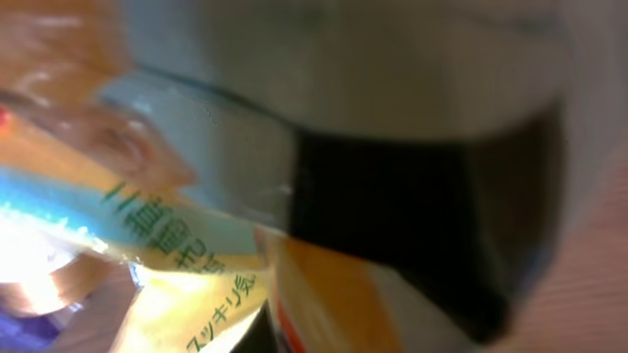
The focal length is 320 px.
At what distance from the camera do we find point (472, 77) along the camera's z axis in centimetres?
12.6

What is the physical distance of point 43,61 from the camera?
14.8 centimetres

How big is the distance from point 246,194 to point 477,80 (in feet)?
0.40

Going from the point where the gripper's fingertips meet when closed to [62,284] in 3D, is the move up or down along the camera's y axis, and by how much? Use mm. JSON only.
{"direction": "down", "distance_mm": 22}

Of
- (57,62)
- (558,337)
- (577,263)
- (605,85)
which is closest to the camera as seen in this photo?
(605,85)

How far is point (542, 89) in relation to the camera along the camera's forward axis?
0.13 meters

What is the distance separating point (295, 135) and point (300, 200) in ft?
0.12

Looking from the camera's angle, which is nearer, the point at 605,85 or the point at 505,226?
the point at 605,85

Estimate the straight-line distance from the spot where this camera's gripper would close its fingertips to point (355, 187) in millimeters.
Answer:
75

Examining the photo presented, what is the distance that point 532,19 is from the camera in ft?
0.37

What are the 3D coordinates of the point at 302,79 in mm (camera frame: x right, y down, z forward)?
(-4, -40, 135)

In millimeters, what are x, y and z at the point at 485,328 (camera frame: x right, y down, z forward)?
(119, 105, 215)

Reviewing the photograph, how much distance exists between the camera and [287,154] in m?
0.16

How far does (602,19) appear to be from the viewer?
111 mm

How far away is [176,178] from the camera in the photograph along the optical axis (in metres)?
0.18

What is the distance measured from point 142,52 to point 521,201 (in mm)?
191

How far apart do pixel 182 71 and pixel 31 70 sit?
0.253ft

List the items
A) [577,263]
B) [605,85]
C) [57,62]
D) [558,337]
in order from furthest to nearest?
1. [558,337]
2. [577,263]
3. [57,62]
4. [605,85]

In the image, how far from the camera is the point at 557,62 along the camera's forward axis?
12.0 cm

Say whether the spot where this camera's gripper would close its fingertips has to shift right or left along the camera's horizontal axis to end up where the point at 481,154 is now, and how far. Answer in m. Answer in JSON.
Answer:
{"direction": "right", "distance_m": 0.077}

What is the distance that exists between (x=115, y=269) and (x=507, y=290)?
0.26m

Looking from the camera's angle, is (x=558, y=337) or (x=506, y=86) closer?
(x=506, y=86)

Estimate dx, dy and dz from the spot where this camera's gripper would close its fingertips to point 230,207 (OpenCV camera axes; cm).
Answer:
(-4.6, -1.7, 8.6)

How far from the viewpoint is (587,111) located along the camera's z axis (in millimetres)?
129

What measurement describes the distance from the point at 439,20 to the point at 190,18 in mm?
96

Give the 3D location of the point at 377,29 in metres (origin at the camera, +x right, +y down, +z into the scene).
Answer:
(0.025, -0.055, 0.121)
